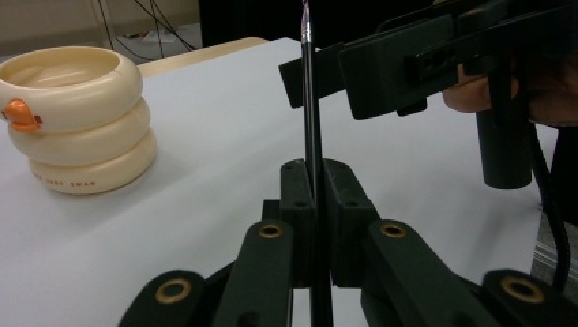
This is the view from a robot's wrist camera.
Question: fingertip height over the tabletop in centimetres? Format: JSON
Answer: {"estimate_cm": 12.6}

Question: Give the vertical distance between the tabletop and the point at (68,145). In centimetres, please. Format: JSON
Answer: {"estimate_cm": 5.8}

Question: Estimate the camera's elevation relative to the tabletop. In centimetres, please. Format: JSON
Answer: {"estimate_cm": 20.4}

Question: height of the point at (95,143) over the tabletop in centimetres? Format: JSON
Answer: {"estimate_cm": 5.6}

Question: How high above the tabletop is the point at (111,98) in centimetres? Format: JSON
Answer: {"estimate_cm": 8.7}

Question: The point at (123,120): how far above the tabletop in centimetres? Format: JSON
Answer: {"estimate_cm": 6.5}

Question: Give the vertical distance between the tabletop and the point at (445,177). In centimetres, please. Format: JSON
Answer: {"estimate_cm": 0.0}

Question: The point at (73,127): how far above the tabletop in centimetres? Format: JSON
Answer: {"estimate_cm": 7.4}

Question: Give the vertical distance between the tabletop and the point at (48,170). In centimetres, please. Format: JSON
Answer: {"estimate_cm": 3.0}

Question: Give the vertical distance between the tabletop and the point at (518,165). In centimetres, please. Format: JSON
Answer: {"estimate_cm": 9.2}

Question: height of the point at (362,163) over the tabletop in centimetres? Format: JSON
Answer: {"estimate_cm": 0.0}

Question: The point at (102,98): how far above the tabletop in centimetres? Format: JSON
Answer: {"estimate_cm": 8.9}

